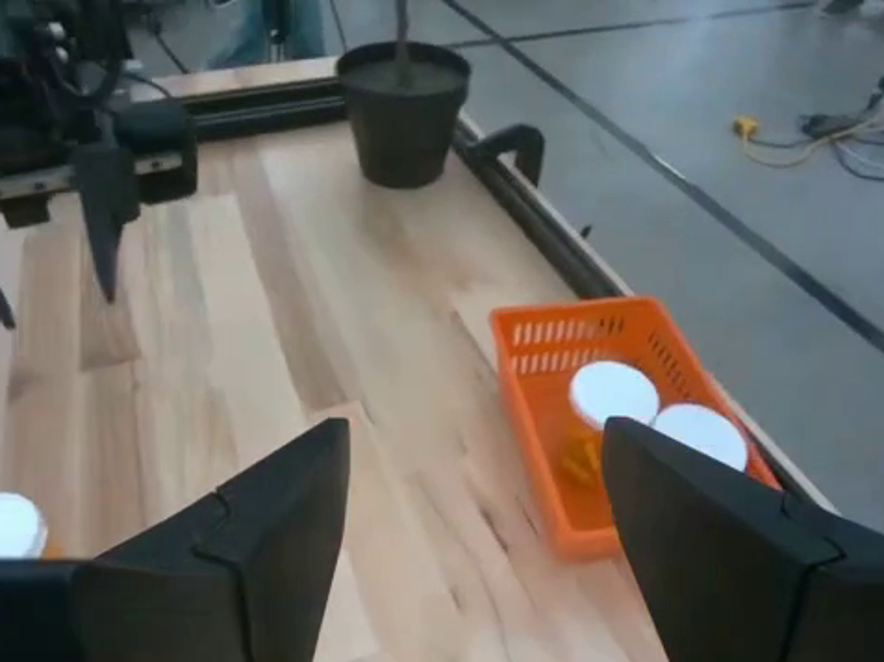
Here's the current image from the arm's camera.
From the wrist camera's view, on which side of the gripper, right or left, could another object sit while sharing the white cap seen at column 688, row 423's side?
right

Which side of the white cap seen at column 688, row 423 do I nudge, right or left, so it ends up closer to the middle of the image?
right

